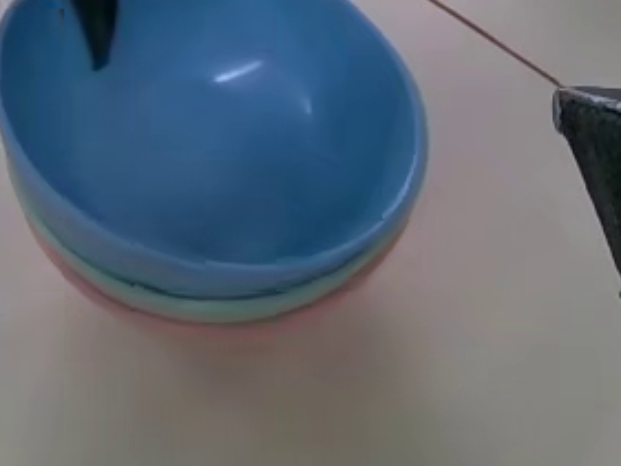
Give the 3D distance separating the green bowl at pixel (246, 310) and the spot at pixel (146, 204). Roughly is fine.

3 inches.

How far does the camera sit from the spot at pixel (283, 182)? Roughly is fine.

11 inches.

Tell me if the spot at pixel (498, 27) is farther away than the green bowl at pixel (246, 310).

Yes.

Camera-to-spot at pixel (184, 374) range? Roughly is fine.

11 inches.

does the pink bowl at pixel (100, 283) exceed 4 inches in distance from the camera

Yes.

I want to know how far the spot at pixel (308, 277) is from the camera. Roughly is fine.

9 inches.

